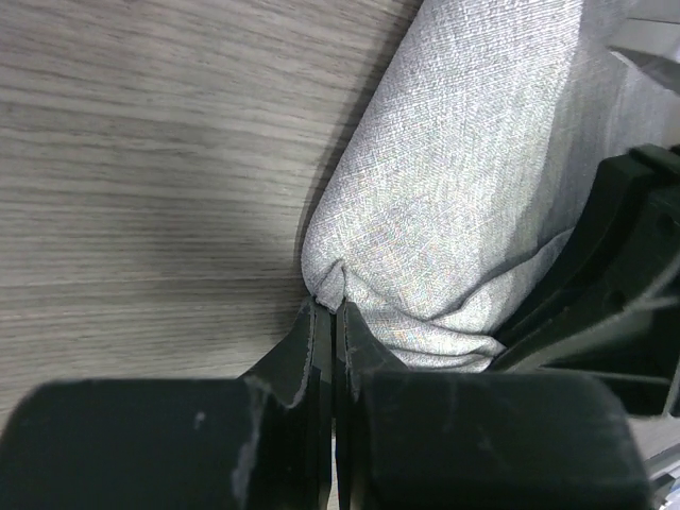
How far is it from the napkin at x=457, y=191 over to the spot at x=338, y=27 (cm)?
Answer:
Approx. 7.4 cm.
How far is it from the spot at x=149, y=226 over to the wood-grain table at x=139, y=159 (cm)?
Answer:
Approx. 1.8 cm.
How far is it from the spot at x=186, y=22 over to the spot at x=513, y=361 (cm)?
Answer:
Approx. 17.5 cm.
How far is it from the spot at x=236, y=177 over to the spot at x=50, y=317 (cm)?
Answer:
Approx. 6.3 cm.
As seen in the photo, which lies farther from the camera: the wood-grain table at x=139, y=159 or the napkin at x=457, y=191?
Answer:
The napkin.
What is the distance between the camera and the spot at x=149, y=226 (cm)?
Answer:
Approx. 11.5 cm.
Given 30 cm, is the spot at x=50, y=317 nearer the camera than that?
Answer:
Yes.
